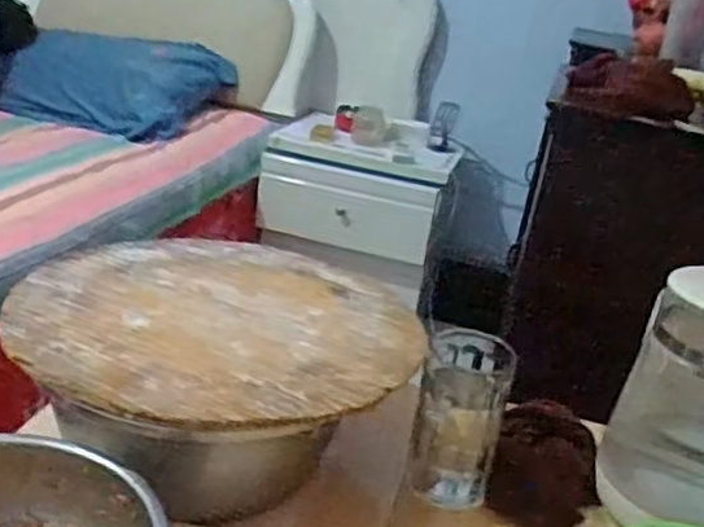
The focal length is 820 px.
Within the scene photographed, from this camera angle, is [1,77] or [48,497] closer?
[48,497]

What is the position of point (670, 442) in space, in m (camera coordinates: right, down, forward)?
(0.286, 0.161, 0.740)

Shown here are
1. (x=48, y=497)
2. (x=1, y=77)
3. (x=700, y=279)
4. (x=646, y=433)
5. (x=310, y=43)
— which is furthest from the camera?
(x=310, y=43)

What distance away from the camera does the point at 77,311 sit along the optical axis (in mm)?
689

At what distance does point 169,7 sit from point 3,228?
1365 mm

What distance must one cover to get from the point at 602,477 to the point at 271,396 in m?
0.336

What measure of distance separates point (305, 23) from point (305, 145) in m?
0.458

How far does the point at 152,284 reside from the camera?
761 mm

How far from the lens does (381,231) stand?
197.5 cm

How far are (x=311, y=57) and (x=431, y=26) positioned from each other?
340mm

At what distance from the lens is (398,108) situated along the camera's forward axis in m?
2.280

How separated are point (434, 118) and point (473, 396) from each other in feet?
4.921

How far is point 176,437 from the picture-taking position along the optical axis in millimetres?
591

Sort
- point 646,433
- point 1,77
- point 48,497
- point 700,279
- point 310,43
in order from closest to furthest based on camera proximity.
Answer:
point 48,497 → point 700,279 → point 646,433 → point 1,77 → point 310,43

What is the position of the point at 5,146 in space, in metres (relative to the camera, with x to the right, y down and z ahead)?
(-0.713, -0.240, 1.661)

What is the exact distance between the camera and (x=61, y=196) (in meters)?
1.458

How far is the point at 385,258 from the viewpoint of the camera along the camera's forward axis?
199.2 centimetres

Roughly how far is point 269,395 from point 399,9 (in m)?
1.863

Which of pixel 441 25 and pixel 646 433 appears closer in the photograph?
pixel 646 433

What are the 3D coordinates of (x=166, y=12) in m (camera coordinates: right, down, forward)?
(-0.559, -0.758, 2.452)

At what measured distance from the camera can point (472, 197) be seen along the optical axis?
232.1cm

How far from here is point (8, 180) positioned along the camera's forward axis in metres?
1.481

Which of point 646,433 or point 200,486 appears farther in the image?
point 646,433
